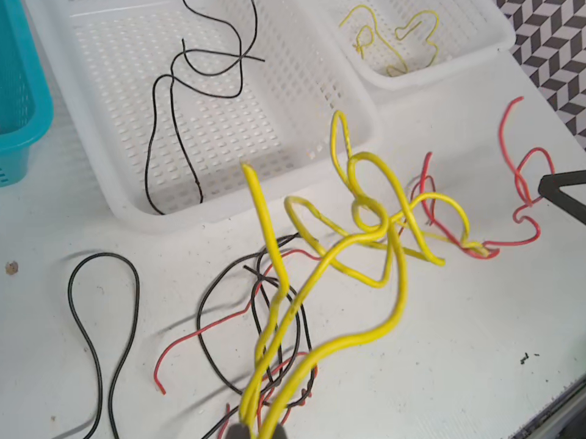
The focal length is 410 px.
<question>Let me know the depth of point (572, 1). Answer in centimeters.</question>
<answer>70.8 centimeters.</answer>
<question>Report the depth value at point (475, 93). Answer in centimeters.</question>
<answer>66.3 centimeters.</answer>
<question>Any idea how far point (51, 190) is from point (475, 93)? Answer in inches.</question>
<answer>23.8 inches.</answer>
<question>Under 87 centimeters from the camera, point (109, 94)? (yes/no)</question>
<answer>Yes.</answer>
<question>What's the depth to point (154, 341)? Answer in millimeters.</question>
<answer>356 millimeters.</answer>
